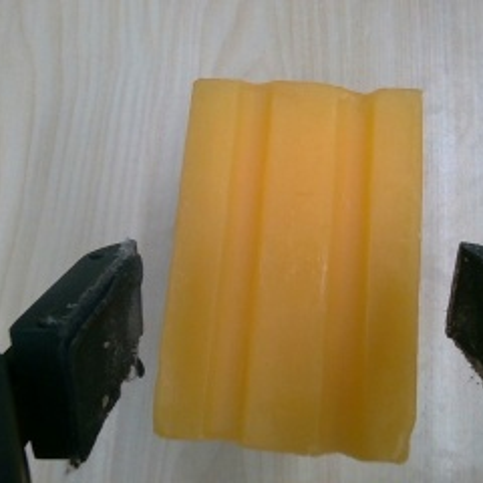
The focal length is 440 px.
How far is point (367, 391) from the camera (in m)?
0.115
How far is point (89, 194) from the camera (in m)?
0.224
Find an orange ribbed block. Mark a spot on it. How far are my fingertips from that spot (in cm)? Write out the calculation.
Where the fingertips would meet: at (295, 270), depth ≈ 11.4 cm
Orange ribbed block: at (288, 351), depth ≈ 11.8 cm
Forward = object depth − fingertip depth = 11.8 − 11.4 = 0.4 cm
Right of the fingertips ≈ -0.1 cm
Down from the fingertips ≈ 2.2 cm
Straight-line distance = √(forward² + right² + down²) = √(0.4² + (-0.1)² + 2.2²) = 2.2 cm
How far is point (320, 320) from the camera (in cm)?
11.9
